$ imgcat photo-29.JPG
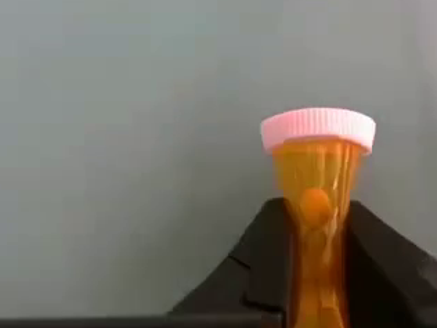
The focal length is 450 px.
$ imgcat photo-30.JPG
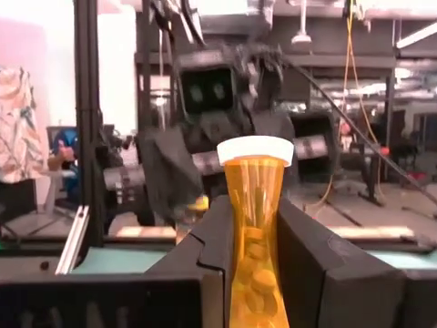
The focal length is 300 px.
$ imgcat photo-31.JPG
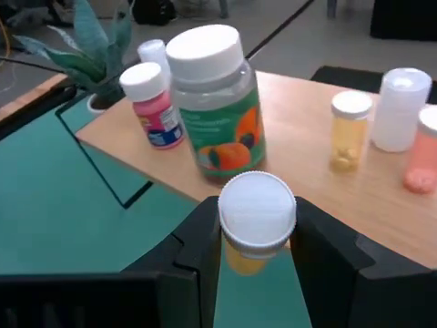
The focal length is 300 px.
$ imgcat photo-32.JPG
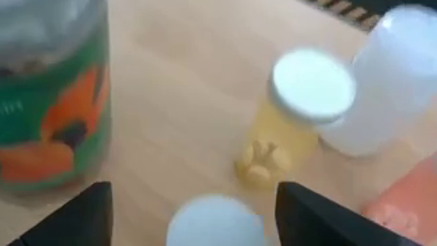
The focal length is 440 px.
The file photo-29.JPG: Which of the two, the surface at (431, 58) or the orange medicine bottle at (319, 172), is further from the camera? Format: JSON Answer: {"answer": "surface at (431, 58)"}
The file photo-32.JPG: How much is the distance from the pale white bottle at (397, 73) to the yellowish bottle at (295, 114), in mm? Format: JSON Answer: {"answer_mm": 52}
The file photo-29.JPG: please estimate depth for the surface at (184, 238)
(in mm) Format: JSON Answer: {"answer_mm": 118}
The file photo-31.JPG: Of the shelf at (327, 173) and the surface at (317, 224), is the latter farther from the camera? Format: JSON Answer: {"answer": false}
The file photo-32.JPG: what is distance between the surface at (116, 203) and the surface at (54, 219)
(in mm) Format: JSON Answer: {"answer_mm": 99}
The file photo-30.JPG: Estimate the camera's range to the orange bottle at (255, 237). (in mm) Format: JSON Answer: {"answer_mm": 89}
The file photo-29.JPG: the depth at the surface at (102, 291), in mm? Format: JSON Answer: {"answer_mm": 114}
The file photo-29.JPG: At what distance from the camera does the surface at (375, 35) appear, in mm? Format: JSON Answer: {"answer_mm": 135}
